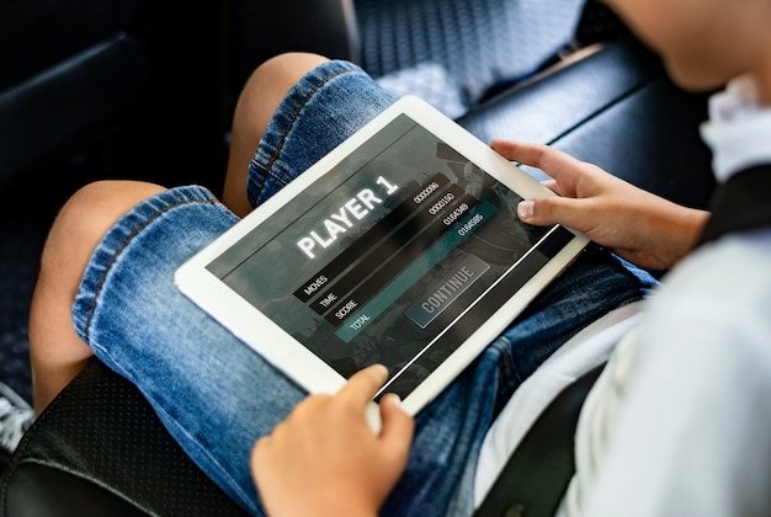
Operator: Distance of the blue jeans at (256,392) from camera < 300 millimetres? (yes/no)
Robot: No.
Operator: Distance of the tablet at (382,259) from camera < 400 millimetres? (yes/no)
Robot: No.
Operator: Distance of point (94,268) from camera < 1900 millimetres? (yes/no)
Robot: Yes.
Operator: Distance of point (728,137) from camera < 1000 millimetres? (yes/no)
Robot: Yes.
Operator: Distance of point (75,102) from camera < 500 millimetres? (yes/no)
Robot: No.
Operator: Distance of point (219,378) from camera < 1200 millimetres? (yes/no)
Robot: Yes.
